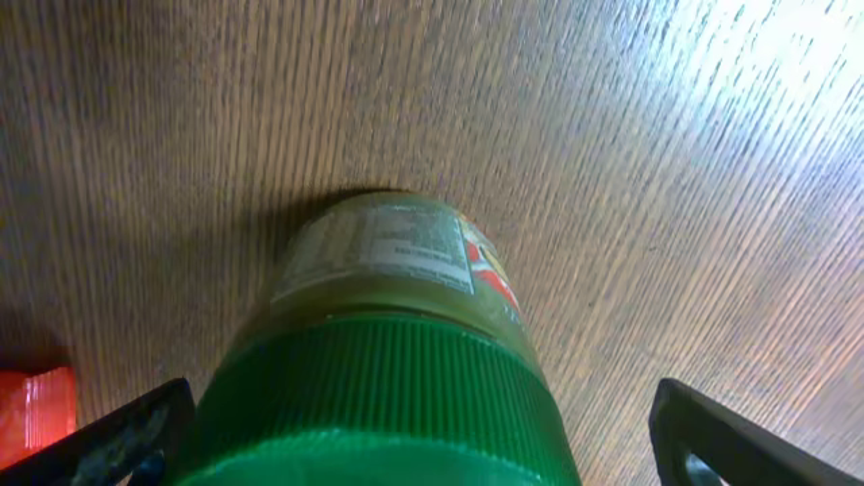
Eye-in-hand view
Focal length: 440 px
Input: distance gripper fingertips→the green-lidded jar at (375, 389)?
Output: 0.044 meters
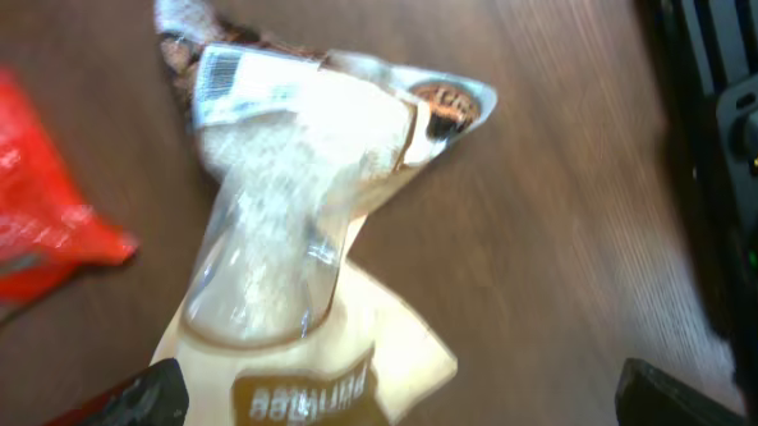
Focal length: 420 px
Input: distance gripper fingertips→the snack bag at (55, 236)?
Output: 0.185 meters
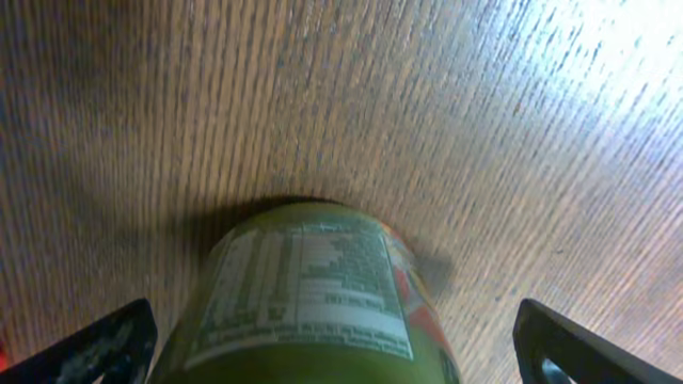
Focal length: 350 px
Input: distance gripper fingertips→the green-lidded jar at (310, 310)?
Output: 0.039 meters
